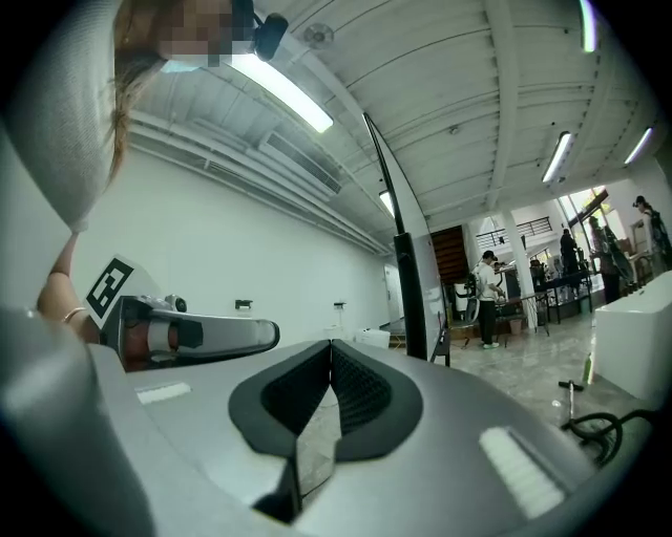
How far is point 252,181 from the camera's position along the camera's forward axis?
1.798m

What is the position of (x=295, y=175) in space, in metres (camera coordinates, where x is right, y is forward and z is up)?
(-0.469, 1.822, 1.109)

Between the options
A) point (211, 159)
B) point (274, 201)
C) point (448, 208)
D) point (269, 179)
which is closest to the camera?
point (211, 159)

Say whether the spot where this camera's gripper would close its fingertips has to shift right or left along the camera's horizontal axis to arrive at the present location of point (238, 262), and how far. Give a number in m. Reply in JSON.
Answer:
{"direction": "left", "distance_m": 1.053}

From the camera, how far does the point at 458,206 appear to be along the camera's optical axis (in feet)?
9.377

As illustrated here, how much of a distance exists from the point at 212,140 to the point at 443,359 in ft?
13.481

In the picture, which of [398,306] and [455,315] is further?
[398,306]

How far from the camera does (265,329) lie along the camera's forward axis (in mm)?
120

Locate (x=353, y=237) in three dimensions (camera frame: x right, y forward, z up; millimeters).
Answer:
(467, 3554, 588)

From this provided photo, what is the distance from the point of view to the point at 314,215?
108.65 inches

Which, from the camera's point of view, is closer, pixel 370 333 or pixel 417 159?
pixel 417 159

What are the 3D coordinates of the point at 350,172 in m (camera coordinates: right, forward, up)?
(0.223, 1.858, 1.165)

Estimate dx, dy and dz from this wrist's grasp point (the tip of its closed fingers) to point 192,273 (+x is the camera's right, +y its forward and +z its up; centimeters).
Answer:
(-134.3, 112.3, -4.3)

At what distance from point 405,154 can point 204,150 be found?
237.7 cm

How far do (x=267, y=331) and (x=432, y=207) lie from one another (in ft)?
12.117

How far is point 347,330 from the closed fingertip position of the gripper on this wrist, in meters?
2.963

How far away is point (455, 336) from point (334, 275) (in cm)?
281.6

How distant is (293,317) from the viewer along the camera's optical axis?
2.002 meters

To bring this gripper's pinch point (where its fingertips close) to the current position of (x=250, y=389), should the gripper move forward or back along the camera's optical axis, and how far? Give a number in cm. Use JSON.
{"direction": "back", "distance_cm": 5.2}

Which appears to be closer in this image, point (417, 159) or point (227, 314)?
point (227, 314)

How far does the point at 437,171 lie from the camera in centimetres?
196.9

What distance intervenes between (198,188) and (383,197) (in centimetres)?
239.9

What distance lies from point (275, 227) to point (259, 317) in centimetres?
124.6

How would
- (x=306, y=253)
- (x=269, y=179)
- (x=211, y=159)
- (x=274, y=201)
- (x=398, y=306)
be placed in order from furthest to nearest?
(x=398, y=306) > (x=306, y=253) > (x=274, y=201) > (x=269, y=179) > (x=211, y=159)

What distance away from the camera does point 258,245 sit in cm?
188.8

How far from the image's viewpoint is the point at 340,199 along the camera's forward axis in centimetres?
267.0

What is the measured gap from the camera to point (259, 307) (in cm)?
168.7
